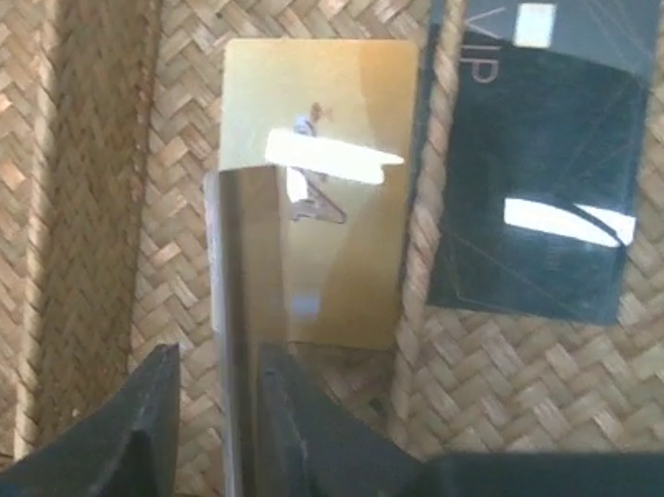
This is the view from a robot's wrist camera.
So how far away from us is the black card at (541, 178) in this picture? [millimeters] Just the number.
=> 197
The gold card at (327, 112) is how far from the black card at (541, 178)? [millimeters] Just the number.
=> 59
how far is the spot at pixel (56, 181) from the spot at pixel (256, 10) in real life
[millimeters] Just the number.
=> 80
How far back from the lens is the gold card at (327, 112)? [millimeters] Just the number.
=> 203
